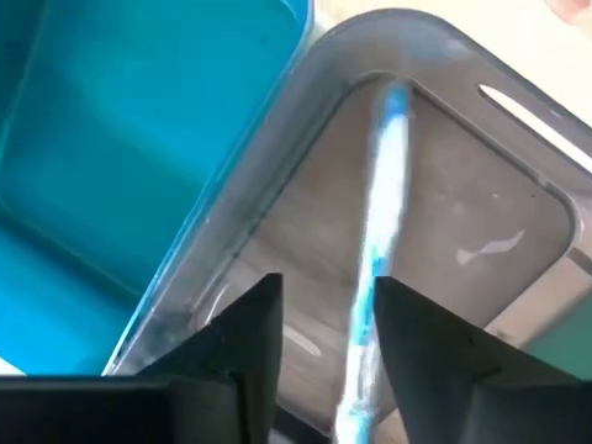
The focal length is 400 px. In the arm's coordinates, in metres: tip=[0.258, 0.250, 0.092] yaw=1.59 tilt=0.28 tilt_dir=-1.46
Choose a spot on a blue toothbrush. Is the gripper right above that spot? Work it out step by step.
Blue toothbrush: pixel (380, 216)
Spot straight below the gripper: (375, 206)
Error right in the image ≈ 0.003 m
Error up in the image ≈ -0.004 m
Image right, in the arm's axes = (cos(yaw), sin(yaw)) = (cos(1.59), sin(1.59)) = (-0.019, 1.000)
Image up, in the arm's axes = (-sin(yaw), cos(yaw)) = (-1.000, -0.019)
Move = error right × image right + error up × image up = 0.003 × (-0.019, 1.000) + (-0.004) × (-1.000, -0.019) = (0.004, 0.003) m
Target = tip + move = (0.258, 0.250) + (0.004, 0.003) = (0.262, 0.253) m
Distance to move = √(0.004² + 0.003²) = 0.005 m
Lined up (within 0.02 m)? 0.005 < 0.02, so yes
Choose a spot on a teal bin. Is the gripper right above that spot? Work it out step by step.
Teal bin: pixel (116, 123)
Spot straight below the gripper: (375, 206)
Error right in the image ≈ -0.123 m
Error up in the image ≈ 0.035 m
Image right, in the arm's axes = (cos(yaw), sin(yaw)) = (cos(1.59), sin(1.59)) = (-0.019, 1.000)
Image up, in the arm's axes = (-sin(yaw), cos(yaw)) = (-1.000, -0.019)
Move = error right × image right + error up × image up = -0.123 × (-0.019, 1.000) + 0.035 × (-1.000, -0.019) = (-0.033, -0.124) m
Target = tip + move = (0.258, 0.250) + (-0.033, -0.124) = (0.225, 0.126) m
Distance to move = √((-0.033)² + (-0.124)²) = 0.128 m
Lined up (within 0.02 m)? 0.128 ≥ 0.02, so no
